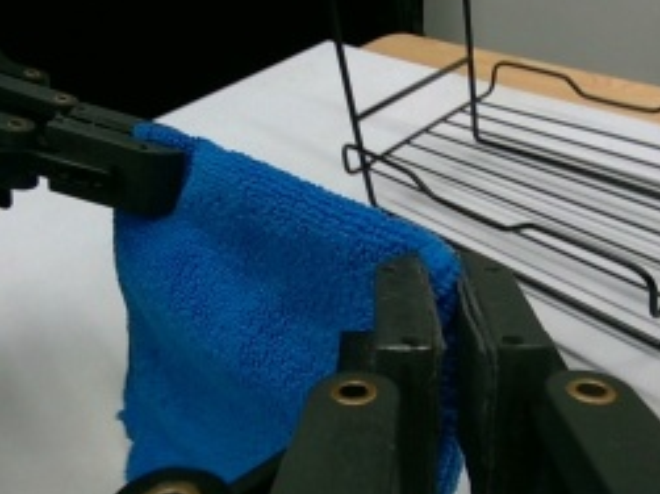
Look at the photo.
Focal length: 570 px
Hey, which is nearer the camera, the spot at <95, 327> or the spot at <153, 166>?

Pretty sure it's the spot at <153, 166>.

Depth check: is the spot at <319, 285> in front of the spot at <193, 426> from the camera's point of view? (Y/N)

Y

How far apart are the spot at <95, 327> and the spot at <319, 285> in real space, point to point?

It comes to 23.7 cm.

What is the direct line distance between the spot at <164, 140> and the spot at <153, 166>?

Best guess: 1.2 cm.

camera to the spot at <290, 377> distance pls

I'd estimate 15.3 cm.

